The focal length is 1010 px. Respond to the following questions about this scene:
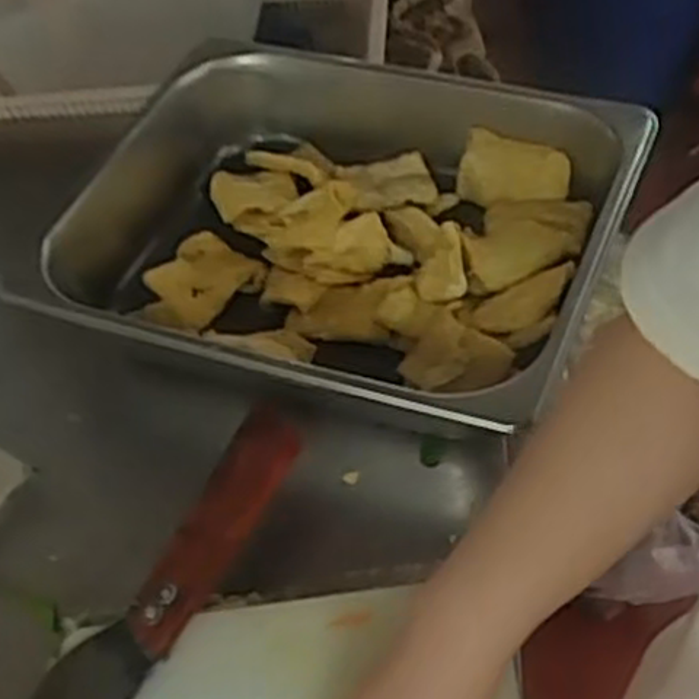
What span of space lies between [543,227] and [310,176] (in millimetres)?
157

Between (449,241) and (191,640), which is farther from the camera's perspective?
(449,241)

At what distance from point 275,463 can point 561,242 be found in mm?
227

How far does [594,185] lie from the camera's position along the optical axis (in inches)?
25.39

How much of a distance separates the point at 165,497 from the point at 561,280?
255 millimetres

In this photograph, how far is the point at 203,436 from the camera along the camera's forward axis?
0.61 m

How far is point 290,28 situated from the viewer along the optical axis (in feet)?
3.07

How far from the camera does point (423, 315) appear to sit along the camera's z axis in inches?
23.63

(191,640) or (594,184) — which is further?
(594,184)

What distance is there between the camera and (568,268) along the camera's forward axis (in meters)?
0.58

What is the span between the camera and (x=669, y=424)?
39.1 centimetres

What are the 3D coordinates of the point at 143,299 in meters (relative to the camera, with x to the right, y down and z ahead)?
(-0.122, -0.028, 0.632)

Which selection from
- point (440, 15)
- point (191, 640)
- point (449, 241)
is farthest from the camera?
point (440, 15)

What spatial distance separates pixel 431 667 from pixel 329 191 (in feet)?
1.15

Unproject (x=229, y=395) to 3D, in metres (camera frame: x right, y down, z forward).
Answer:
(-0.069, 0.028, 0.604)

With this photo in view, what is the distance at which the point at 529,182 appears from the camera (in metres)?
0.66

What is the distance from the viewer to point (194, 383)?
0.62 meters

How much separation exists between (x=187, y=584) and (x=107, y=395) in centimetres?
17.7

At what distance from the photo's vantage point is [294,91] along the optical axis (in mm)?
728

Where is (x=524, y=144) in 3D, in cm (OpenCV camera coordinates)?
(11.4, -13.0, 66.2)

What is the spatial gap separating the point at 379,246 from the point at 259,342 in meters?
0.10

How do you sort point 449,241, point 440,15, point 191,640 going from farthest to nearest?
point 440,15 > point 449,241 > point 191,640
